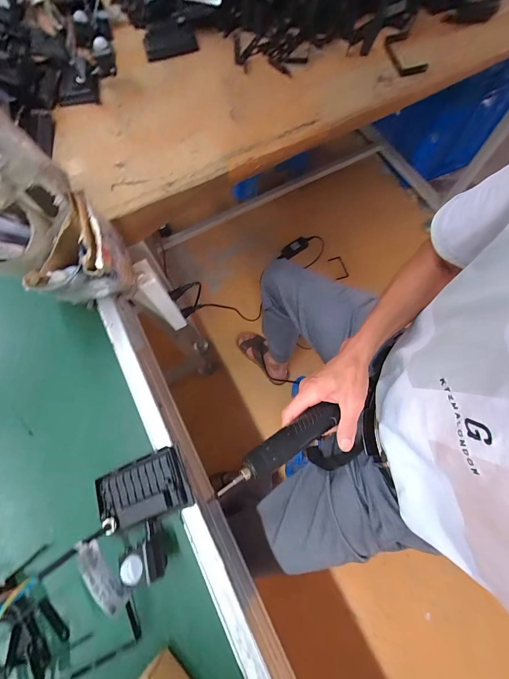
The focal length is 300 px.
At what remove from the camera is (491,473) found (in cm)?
26.1

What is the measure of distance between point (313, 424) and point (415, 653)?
1011 mm

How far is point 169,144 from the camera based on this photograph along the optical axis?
1.760 ft

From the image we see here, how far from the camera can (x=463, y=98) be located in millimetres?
1138

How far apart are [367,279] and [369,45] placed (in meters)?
1.36

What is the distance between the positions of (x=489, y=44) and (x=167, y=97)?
2.254 ft

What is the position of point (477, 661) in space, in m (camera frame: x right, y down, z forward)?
(0.592, 0.852, 0.801)

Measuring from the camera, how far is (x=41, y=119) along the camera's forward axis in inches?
21.80

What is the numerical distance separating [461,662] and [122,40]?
170.3cm

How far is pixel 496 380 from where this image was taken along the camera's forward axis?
0.24 metres

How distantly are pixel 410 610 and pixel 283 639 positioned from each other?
15.32 inches

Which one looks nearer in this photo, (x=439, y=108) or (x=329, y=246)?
(x=439, y=108)

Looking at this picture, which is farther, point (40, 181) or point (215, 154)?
point (215, 154)

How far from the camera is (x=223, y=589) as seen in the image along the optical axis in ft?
1.13

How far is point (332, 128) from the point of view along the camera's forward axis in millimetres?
560

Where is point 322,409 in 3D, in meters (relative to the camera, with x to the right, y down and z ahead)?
(0.087, 0.089, 0.387)

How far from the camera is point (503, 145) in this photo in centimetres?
98.1

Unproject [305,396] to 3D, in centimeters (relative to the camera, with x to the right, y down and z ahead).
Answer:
(6.5, 7.4, 38.8)

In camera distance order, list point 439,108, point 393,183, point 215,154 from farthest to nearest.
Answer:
1. point 393,183
2. point 439,108
3. point 215,154

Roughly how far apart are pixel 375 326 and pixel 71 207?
417 mm

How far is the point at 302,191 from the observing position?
1.41m

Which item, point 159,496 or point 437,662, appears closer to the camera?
point 159,496

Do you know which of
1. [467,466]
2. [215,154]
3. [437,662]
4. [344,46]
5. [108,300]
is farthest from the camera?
[437,662]
